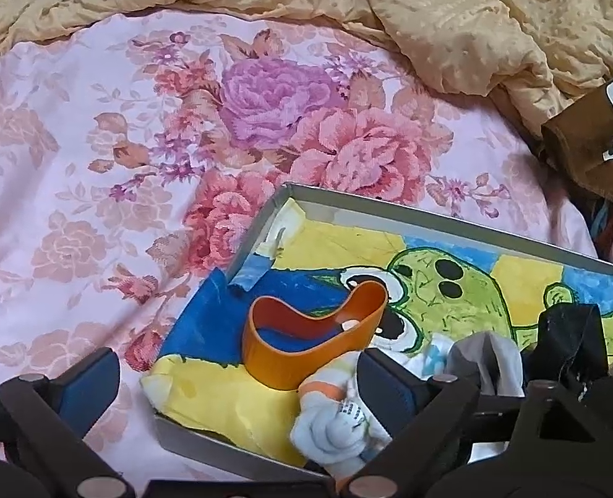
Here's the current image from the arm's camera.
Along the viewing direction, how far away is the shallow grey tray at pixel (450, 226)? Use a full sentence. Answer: From where the picture was taken, the shallow grey tray at pixel (450, 226) is about 399 mm away.
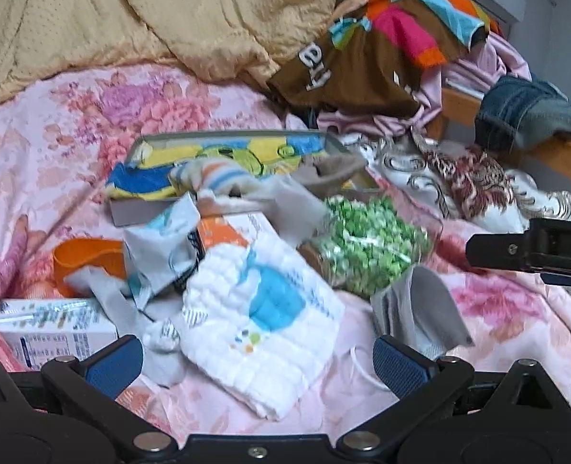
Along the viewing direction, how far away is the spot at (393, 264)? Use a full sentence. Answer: From where the picture was taken, the spot at (393, 264) is about 349 mm away.
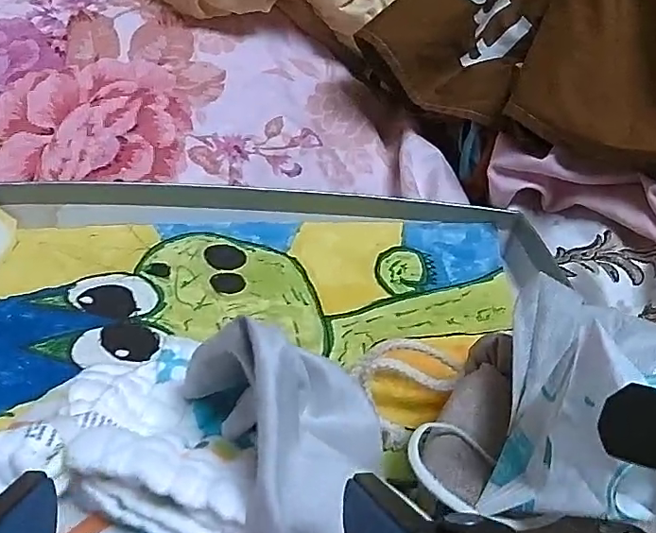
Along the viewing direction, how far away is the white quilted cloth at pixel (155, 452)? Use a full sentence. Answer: From where the picture was taken, the white quilted cloth at pixel (155, 452) is about 206 mm away.
